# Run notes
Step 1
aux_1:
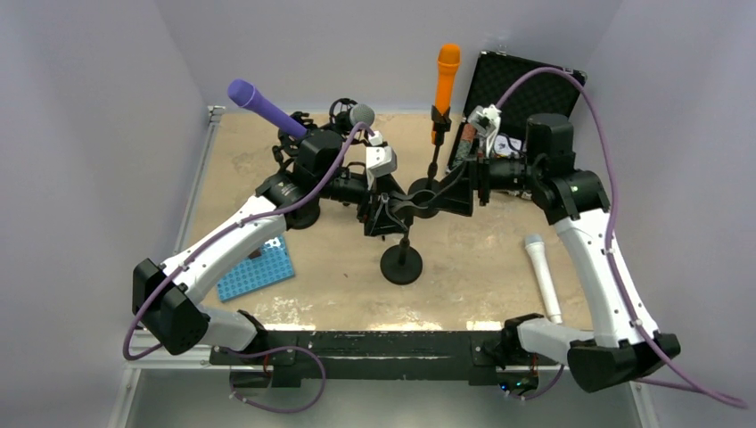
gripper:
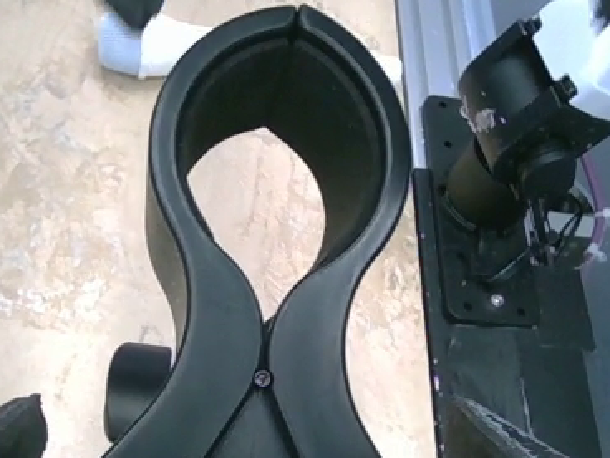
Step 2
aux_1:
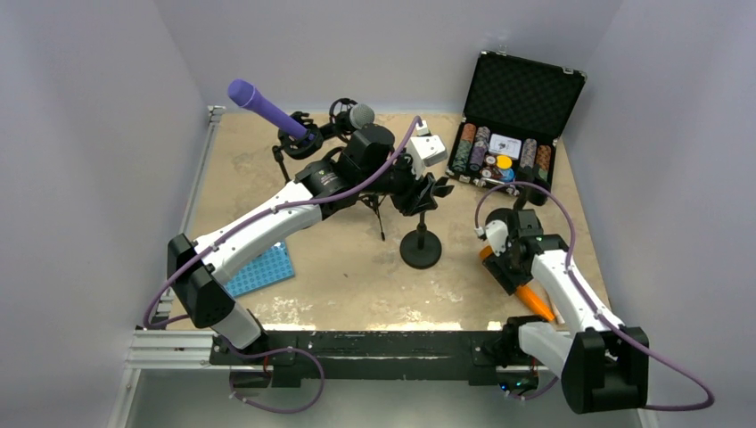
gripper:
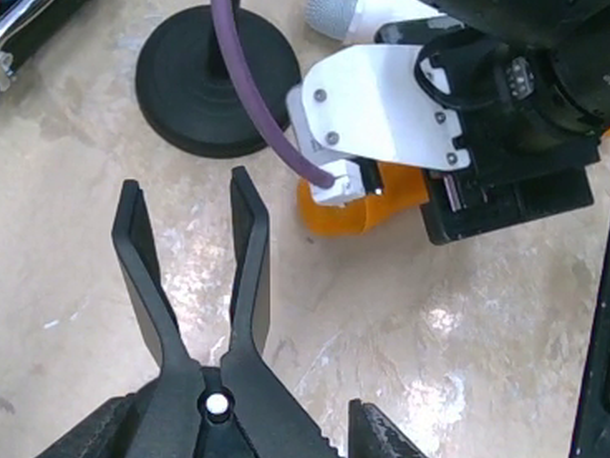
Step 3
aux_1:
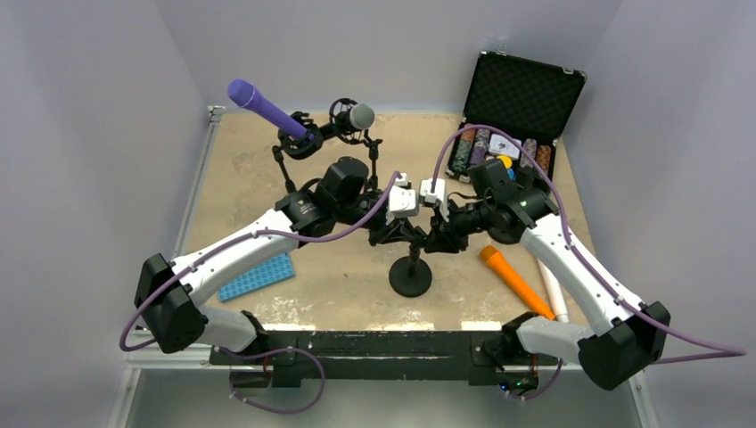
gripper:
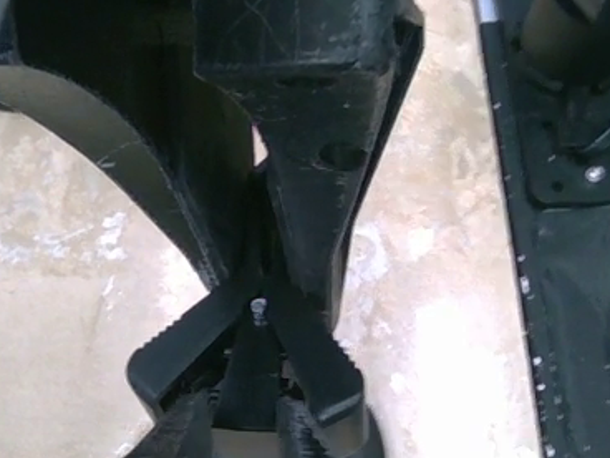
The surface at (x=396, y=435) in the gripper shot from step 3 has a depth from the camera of 36.4 cm.
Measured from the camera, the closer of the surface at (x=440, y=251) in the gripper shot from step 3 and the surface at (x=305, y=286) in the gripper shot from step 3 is the surface at (x=305, y=286) in the gripper shot from step 3.
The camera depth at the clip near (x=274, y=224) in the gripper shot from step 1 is 50.9 cm.
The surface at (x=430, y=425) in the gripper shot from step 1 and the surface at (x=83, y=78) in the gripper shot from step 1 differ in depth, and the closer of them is the surface at (x=430, y=425) in the gripper shot from step 1.
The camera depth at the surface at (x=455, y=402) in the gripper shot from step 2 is 43.4 cm.
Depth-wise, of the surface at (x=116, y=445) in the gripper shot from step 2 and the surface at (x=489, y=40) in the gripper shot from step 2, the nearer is the surface at (x=116, y=445) in the gripper shot from step 2.
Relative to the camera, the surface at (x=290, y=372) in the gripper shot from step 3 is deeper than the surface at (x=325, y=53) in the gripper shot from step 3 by 7.2 cm.
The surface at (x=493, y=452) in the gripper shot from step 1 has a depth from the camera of 11.4 cm.
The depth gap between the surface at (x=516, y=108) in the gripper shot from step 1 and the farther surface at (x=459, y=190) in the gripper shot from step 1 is 8.5 cm.
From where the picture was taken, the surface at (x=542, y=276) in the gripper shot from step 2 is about 47.5 cm away.
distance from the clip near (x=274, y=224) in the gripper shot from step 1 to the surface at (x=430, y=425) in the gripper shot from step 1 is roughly 17.4 cm
